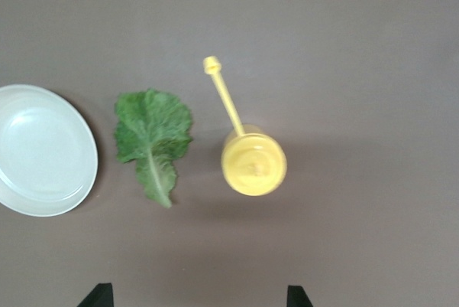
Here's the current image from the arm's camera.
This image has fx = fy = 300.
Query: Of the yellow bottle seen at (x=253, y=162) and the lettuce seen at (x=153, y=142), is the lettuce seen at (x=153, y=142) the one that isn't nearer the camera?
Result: yes
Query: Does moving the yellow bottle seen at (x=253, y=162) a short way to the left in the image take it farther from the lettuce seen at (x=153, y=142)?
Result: no
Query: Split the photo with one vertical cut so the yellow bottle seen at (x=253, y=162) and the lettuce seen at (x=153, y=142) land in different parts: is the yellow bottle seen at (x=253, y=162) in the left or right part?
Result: right
